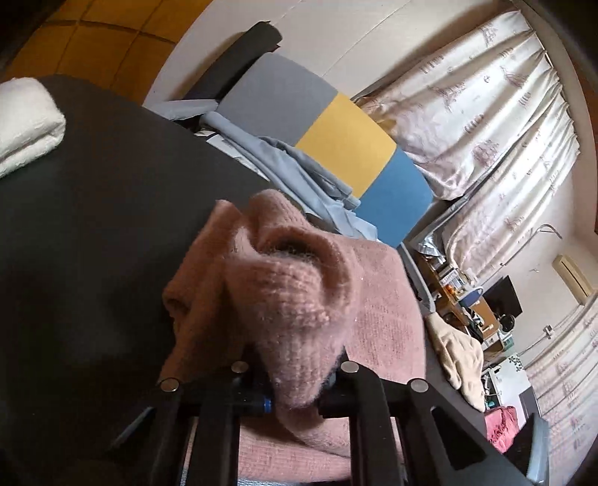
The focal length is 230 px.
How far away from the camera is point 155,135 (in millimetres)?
290

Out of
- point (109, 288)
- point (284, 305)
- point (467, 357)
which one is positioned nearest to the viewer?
point (284, 305)

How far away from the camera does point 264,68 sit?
0.703 metres

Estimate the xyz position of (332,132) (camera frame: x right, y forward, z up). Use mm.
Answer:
(159, 848, 538)

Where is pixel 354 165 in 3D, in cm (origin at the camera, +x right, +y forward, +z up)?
(26.4, 92.1, 41.9)

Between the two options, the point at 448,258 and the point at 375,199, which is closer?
the point at 375,199

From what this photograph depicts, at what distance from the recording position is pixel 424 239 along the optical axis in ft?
4.388

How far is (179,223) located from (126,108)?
0.335m

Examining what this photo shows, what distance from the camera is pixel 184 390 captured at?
6.6cm

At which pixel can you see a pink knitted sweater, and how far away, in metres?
(299, 295), 0.076 metres

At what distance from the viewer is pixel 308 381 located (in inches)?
2.93

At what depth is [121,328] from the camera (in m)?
0.118

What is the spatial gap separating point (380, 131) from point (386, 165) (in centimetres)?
16.9

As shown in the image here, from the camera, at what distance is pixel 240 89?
728 millimetres

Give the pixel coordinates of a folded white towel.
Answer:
(26, 120)

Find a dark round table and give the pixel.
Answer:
(82, 224)

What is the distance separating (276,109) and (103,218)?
85.7cm

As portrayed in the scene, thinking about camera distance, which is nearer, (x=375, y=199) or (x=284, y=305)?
(x=284, y=305)

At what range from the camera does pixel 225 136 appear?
2.194 ft

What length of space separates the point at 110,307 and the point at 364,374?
16.0cm
